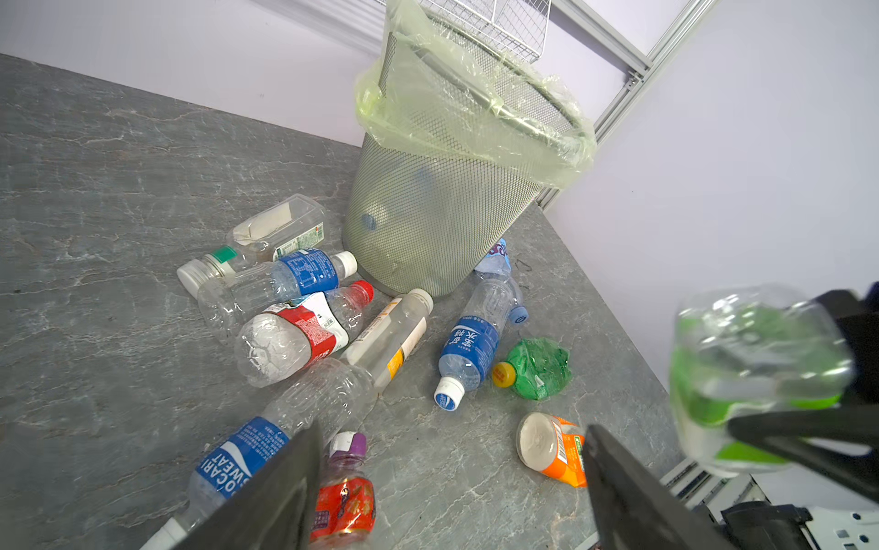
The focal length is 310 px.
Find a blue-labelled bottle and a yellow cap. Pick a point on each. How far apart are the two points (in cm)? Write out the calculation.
Blue-labelled bottle: at (471, 346), depth ≈ 38.8 cm
Yellow cap: at (501, 373), depth ≈ 41.0 cm
Difference across the image ≈ 5.7 cm
Depth difference = 41.0 − 38.8 = 2.2 cm
Distance = √(difference across the image² + depth difference²) = √(5.7² + 2.2²) = 6.1 cm
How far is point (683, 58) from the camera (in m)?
0.720
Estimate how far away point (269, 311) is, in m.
0.283
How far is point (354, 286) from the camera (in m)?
0.397
